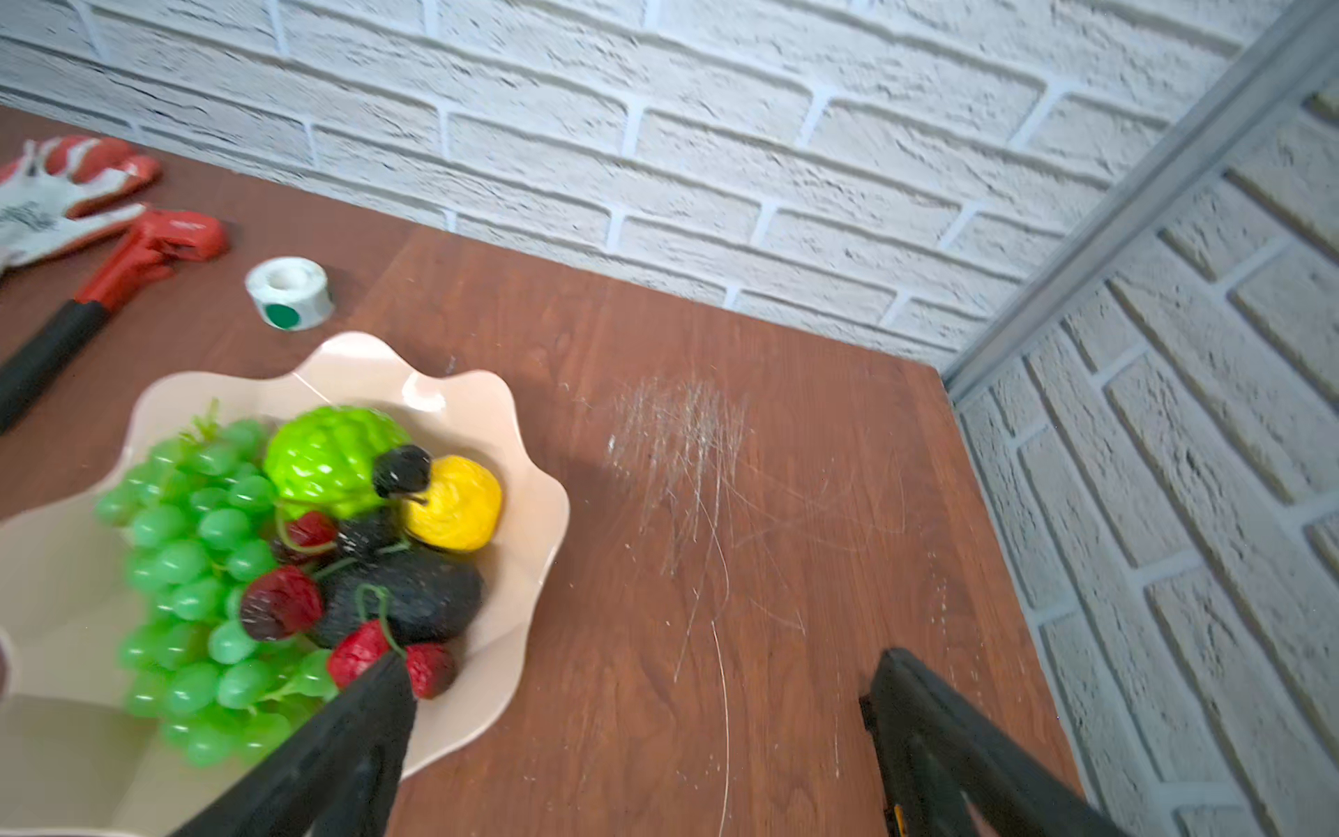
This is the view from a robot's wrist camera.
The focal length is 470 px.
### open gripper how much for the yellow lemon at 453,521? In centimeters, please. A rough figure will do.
Probably around 4cm.

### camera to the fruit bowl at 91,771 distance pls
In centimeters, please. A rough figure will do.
It's roughly 18cm from the lens.

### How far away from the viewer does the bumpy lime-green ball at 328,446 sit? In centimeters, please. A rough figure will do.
25cm or so.

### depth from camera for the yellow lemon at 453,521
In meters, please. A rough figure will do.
I'd say 0.26m.

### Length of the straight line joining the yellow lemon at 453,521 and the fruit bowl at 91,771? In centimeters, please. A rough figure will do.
Just about 16cm.

